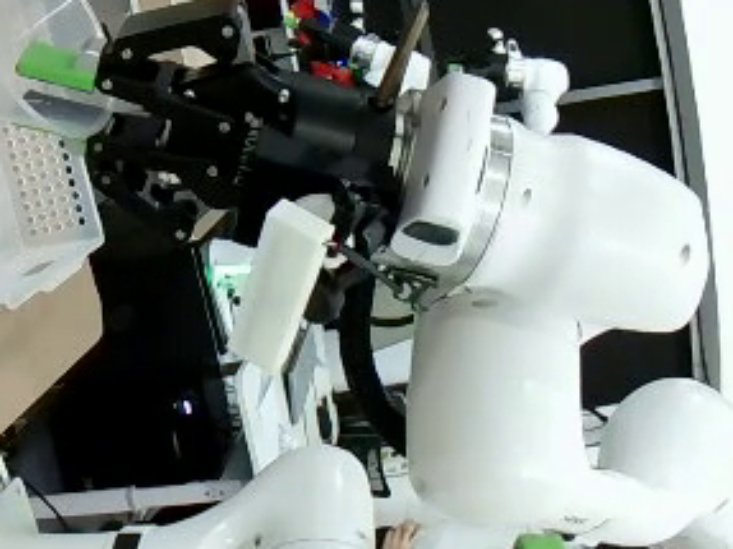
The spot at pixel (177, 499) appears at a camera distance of 209.6 cm.
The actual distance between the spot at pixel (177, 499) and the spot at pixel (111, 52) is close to 184.6 cm.
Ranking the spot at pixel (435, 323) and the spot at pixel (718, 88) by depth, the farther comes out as the spot at pixel (718, 88).
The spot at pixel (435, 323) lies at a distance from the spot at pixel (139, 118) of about 18.7 cm.
